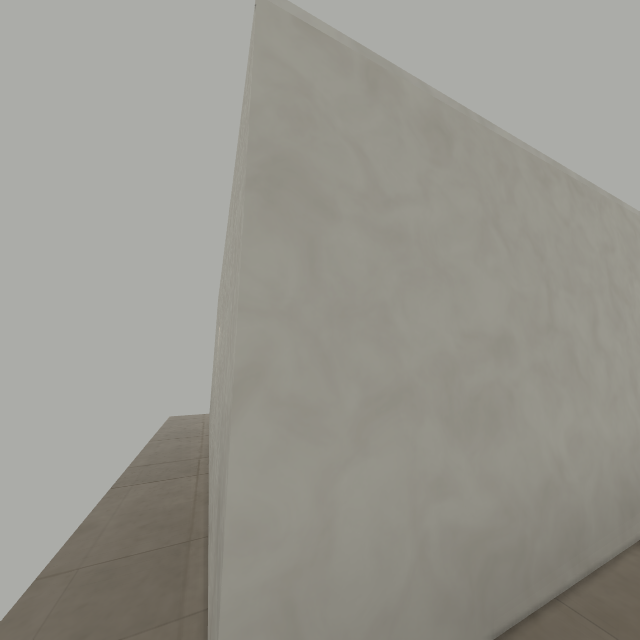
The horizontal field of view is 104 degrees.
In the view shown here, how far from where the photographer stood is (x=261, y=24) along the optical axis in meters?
1.193

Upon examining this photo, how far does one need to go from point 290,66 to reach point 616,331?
3226mm

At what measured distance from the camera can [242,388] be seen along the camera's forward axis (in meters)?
0.875

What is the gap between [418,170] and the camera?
1.477m

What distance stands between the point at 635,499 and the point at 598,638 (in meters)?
1.280

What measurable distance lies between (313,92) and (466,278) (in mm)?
1299

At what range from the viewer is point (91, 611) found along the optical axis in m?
1.249

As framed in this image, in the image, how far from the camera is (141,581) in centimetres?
142.3

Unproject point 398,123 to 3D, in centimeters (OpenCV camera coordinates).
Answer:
(46.8, -117.2, 147.9)

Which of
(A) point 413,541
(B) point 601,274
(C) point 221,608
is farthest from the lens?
(B) point 601,274

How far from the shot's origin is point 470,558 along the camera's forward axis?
3.737 ft

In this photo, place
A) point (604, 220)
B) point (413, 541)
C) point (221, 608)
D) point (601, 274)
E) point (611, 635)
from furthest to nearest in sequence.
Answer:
point (604, 220) > point (601, 274) > point (611, 635) > point (413, 541) > point (221, 608)

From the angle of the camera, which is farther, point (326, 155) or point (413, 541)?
point (326, 155)

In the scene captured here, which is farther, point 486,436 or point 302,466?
point 486,436

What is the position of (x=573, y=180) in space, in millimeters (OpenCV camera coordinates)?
(2449, -1348, 2396)

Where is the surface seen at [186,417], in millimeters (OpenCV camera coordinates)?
(-3310, 2417, 6149)

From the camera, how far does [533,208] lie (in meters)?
1.971

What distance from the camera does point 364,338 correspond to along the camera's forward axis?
1.116 meters

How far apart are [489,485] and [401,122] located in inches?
81.85

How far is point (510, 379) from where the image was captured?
148.1 centimetres

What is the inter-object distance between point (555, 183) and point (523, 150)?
1.541ft

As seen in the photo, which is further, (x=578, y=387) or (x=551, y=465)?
(x=578, y=387)

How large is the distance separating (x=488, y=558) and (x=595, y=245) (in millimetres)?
2814
